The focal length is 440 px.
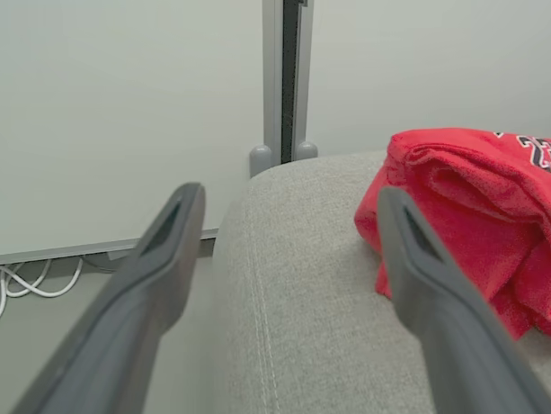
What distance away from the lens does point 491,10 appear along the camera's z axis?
679 mm

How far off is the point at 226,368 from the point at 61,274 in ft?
2.086

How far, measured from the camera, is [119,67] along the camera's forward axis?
25.01 inches

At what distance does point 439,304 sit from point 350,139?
28.50 inches

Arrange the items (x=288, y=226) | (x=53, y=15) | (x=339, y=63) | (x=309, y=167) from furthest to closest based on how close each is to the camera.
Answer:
(x=339, y=63) → (x=53, y=15) → (x=309, y=167) → (x=288, y=226)

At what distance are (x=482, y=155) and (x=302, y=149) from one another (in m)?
0.562

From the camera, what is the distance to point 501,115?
80.0 cm

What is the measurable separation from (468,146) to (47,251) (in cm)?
75.7

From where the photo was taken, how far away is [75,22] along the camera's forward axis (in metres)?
0.591

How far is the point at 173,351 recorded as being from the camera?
699mm

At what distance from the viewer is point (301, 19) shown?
2.116 feet

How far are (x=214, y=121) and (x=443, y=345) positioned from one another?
67.0cm

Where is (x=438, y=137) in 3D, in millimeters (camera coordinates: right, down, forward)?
(86, -37, 228)

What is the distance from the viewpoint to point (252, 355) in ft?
0.968

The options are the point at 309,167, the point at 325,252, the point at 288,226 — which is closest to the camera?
the point at 325,252

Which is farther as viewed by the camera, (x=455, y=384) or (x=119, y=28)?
(x=119, y=28)

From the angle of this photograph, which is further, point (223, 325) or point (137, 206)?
point (137, 206)

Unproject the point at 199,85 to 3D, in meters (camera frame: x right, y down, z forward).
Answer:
(-0.117, -0.188, 0.671)

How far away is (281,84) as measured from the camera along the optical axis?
27.78 inches

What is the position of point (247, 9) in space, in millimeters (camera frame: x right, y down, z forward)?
(-42, -287, 624)

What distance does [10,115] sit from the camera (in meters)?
0.643

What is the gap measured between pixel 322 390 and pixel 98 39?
0.563 meters
